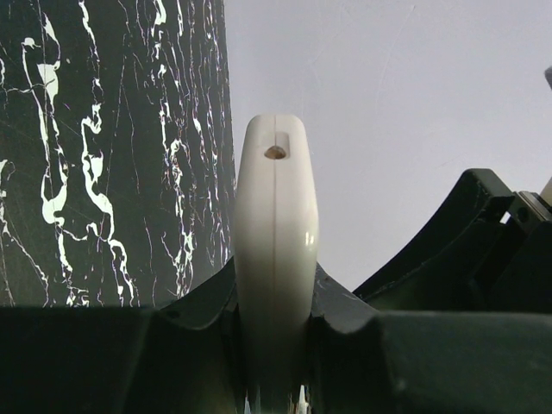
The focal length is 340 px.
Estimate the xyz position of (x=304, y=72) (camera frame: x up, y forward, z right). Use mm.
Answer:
(261, 637, 52)

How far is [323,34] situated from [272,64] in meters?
0.107

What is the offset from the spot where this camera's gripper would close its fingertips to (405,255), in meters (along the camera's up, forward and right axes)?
(-0.002, 0.004, 0.061)

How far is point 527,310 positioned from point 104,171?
26.0 centimetres

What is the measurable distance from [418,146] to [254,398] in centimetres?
64.1

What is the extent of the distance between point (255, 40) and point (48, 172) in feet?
1.766

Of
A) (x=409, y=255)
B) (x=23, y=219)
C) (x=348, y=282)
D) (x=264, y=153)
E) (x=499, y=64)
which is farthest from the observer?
(x=348, y=282)

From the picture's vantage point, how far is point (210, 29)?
0.498 metres

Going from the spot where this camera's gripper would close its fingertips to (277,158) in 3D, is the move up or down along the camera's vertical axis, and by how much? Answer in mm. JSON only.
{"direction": "up", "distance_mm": 32}

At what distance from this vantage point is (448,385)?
30mm

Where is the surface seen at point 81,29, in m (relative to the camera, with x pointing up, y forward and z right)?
(0.121, 0.223, -0.132)

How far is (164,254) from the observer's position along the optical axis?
339 millimetres

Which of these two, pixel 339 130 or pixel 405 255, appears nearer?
pixel 405 255

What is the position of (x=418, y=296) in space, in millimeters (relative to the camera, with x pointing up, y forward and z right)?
(-39, 153, 65)

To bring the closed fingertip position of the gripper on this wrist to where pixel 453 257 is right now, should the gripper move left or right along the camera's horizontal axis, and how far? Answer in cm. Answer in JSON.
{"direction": "right", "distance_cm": 7.5}

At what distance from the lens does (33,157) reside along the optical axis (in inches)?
7.25

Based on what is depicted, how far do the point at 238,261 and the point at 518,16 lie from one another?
0.742m

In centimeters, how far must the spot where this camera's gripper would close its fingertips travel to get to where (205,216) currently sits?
33.1

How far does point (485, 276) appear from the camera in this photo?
14.3cm

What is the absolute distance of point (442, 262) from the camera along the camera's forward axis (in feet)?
0.453

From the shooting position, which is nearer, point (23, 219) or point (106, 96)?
point (23, 219)

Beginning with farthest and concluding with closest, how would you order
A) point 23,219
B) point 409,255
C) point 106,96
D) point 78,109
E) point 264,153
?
point 106,96 > point 78,109 > point 23,219 > point 409,255 > point 264,153

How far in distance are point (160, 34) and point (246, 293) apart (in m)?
0.348

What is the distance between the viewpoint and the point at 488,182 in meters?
0.131

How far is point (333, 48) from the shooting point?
62.2 centimetres

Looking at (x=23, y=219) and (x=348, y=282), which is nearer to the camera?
(x=23, y=219)

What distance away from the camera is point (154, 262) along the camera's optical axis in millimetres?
321
